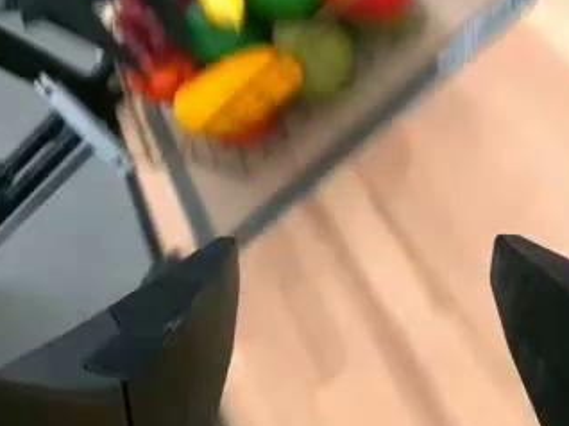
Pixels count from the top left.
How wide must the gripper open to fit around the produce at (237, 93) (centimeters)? 6.3 cm
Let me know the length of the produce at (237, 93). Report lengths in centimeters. 11.7 cm
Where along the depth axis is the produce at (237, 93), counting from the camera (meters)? 0.488 m
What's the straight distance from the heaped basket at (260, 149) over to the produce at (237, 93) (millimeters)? 123 mm
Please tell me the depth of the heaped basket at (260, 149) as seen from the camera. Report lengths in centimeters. 60.2 cm
